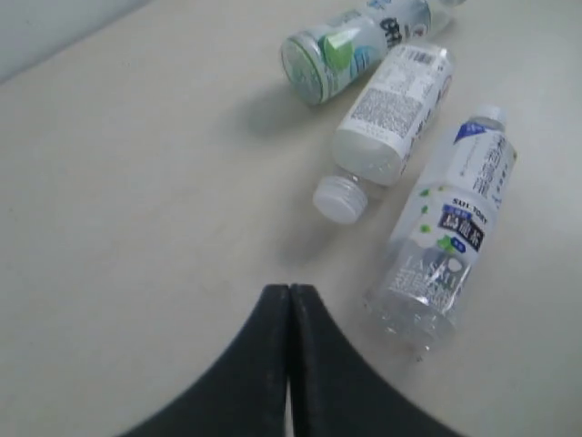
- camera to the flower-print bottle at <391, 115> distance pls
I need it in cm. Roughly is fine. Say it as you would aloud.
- Thirty-six centimetres
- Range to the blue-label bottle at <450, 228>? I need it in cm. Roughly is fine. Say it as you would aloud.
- Thirty centimetres
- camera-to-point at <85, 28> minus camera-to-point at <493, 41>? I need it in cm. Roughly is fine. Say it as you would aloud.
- Seven centimetres
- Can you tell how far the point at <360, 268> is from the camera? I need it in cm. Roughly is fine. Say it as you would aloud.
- Thirty-six centimetres
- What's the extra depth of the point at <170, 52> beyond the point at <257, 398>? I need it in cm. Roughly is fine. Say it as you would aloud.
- Forty-five centimetres
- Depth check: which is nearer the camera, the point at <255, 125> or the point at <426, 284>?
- The point at <426, 284>
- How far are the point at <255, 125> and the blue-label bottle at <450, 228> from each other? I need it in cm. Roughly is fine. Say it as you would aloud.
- Twenty-three centimetres
